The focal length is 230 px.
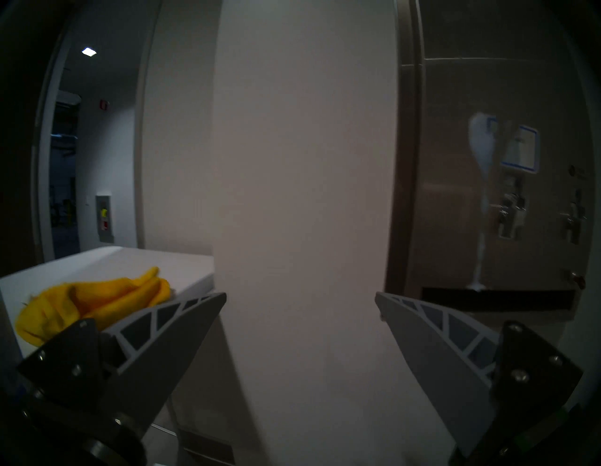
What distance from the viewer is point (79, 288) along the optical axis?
0.228m

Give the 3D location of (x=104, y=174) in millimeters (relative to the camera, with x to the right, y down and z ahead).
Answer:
(-2490, -754, 2537)

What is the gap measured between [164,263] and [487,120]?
66.0 centimetres

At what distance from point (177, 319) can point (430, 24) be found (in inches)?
15.36

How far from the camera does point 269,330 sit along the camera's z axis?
0.381 meters

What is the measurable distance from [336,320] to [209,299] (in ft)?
0.967

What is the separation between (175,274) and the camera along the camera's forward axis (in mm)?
457

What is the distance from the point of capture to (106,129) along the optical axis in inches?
95.92

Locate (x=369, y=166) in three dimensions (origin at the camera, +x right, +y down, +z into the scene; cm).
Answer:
(9.7, -9.3, 31.0)

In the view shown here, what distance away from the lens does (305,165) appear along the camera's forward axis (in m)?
0.329

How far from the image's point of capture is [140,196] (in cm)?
71.2

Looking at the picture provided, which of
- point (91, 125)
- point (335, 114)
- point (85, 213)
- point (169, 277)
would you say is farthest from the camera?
point (85, 213)

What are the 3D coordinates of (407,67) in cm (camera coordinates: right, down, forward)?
(13.9, -21.3, 25.9)

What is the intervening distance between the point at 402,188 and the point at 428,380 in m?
0.258

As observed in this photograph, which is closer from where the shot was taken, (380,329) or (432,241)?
(432,241)

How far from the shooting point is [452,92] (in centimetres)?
23.6

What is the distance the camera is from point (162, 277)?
1.434 ft

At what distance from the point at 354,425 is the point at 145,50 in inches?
47.52

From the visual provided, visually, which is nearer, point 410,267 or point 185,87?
point 410,267

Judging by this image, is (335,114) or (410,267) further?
(335,114)

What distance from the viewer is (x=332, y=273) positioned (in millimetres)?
344

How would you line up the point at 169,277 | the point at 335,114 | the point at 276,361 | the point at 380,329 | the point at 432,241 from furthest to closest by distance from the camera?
the point at 169,277 → the point at 276,361 → the point at 380,329 → the point at 335,114 → the point at 432,241

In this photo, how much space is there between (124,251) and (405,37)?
795 millimetres
